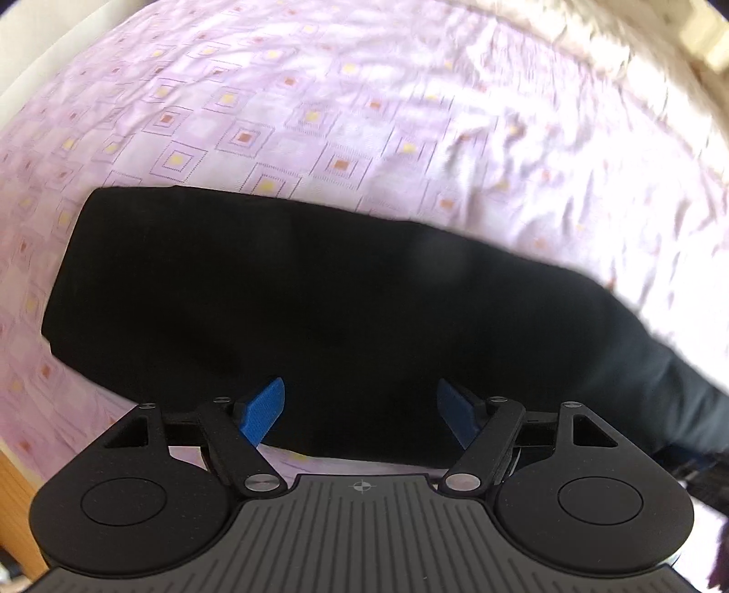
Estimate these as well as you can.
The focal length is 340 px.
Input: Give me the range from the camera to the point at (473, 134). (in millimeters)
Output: ~279 mm.
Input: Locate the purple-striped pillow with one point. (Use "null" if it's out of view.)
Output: null
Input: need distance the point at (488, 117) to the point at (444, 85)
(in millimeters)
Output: ~57 mm.
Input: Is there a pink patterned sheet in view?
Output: Yes.
